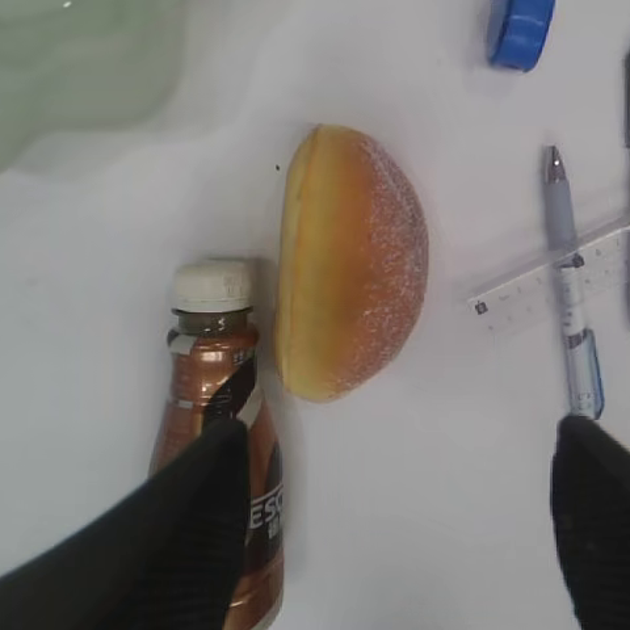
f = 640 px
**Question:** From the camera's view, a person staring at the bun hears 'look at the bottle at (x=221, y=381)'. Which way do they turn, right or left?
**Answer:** left

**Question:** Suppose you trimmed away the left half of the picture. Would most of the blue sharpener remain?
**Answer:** yes

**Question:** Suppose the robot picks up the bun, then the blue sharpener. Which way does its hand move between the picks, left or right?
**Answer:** right

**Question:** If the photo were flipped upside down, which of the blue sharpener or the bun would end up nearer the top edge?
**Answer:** the bun

